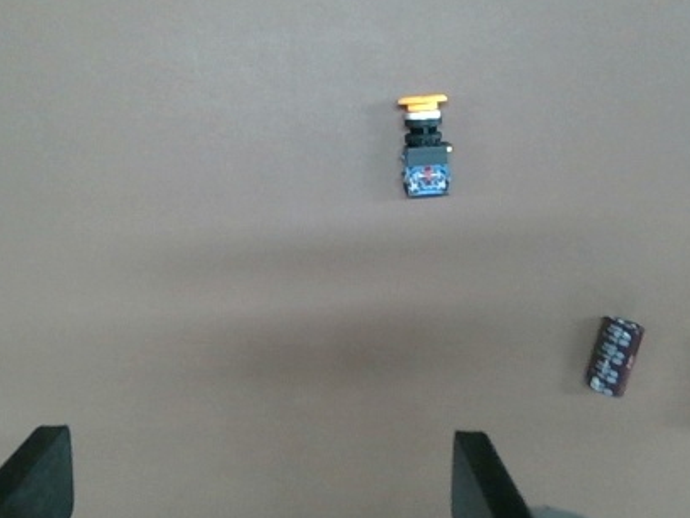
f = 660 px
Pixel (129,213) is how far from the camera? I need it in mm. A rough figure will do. around 547 millimetres
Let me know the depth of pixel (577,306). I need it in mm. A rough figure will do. around 572 millimetres
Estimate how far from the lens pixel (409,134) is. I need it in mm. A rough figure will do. around 523 millimetres
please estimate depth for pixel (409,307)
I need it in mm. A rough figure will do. around 568 millimetres
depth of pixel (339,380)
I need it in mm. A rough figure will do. around 579 millimetres
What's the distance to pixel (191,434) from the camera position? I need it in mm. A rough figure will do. around 585 millimetres
